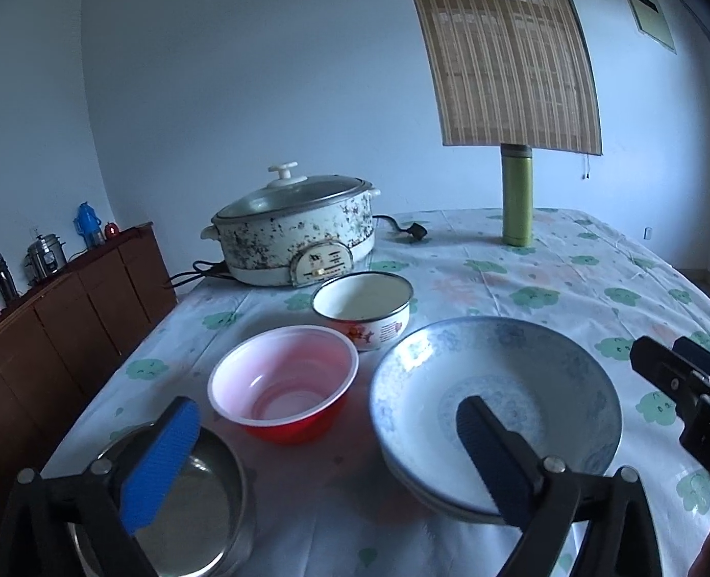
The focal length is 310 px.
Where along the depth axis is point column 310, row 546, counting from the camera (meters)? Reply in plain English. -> I'd estimate 0.14 metres.
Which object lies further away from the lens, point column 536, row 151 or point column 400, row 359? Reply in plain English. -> Point column 536, row 151, I'd say.
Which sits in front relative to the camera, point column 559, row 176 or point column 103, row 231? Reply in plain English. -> Point column 559, row 176 is closer.
